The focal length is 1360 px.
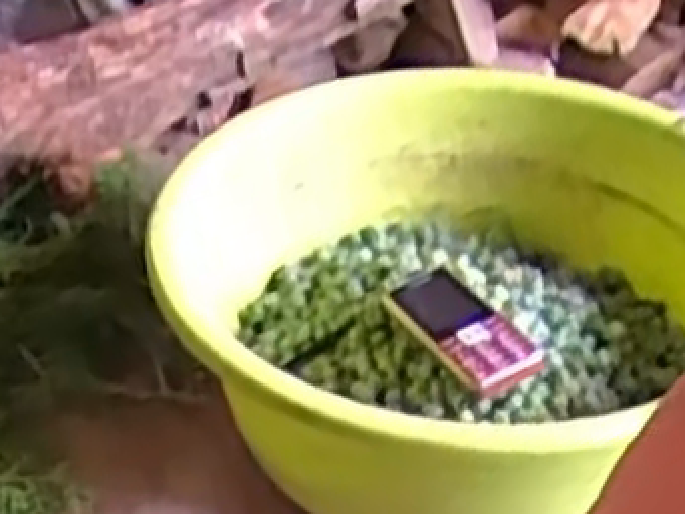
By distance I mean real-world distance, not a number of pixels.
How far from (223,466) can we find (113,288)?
0.23 meters

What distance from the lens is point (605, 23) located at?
1.42m

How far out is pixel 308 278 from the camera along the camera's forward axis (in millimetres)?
1126

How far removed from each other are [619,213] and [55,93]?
0.51m

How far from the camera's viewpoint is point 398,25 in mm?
1489

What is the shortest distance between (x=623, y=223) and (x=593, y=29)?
346 millimetres

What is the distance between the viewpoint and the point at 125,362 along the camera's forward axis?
112.2 cm

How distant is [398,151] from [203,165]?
187 mm

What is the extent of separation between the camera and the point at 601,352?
0.99 metres

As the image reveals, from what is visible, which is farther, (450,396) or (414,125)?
(414,125)

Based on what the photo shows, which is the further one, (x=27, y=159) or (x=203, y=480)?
(x=27, y=159)

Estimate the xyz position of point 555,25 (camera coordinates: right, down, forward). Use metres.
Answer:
(0.223, -0.244, 1.445)

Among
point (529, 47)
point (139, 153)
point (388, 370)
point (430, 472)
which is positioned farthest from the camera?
point (529, 47)

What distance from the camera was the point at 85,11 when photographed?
129.5cm

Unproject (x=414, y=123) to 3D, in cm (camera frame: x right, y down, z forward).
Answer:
(6.1, -11.3, 115.6)

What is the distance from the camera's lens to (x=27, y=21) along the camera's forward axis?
1.40 m

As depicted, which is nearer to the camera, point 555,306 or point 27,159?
point 555,306

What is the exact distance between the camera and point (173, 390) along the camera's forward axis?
107.4cm

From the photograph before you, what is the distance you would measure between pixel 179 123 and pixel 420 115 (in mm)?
285

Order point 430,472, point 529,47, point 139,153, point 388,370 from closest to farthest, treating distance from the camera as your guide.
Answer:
point 430,472
point 388,370
point 139,153
point 529,47

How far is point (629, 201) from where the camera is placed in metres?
1.15

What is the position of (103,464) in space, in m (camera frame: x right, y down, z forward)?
(-0.180, 0.157, 1.015)

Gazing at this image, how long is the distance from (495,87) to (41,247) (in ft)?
1.37
